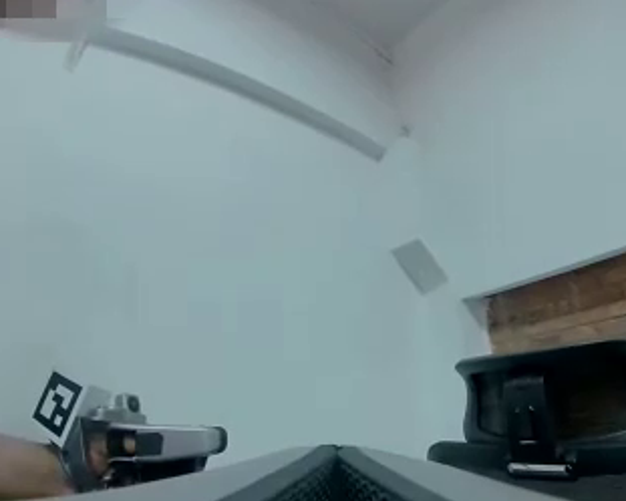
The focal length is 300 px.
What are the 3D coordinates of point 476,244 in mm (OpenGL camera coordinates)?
(663, 41, -1150)

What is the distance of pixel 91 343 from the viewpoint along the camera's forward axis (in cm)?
59.2

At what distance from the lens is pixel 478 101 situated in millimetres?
1262

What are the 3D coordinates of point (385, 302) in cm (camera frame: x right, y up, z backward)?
(27.3, -19.5, -111.3)

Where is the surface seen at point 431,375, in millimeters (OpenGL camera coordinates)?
(465, -483, -1067)

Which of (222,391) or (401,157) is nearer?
(222,391)

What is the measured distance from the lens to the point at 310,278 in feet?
3.205

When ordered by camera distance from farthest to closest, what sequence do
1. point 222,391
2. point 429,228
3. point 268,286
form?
point 429,228, point 268,286, point 222,391

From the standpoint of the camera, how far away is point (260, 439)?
0.690 meters

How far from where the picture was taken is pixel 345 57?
155.6 cm

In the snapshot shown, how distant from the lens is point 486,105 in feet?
4.021

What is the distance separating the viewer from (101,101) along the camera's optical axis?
81.0 centimetres

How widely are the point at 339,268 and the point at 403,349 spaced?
1.304 feet

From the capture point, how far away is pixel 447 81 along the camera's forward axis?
142.9 cm

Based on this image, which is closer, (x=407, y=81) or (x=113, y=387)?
(x=113, y=387)

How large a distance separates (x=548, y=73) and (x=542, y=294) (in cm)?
92.2

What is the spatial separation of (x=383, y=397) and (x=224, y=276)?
2.158 feet

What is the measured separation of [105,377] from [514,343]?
1.332 meters

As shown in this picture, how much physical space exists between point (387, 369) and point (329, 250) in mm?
472

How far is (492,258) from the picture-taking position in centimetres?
107.7

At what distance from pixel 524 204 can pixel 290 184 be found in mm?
876

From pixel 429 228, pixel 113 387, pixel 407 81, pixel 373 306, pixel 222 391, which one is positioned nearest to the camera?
pixel 113 387
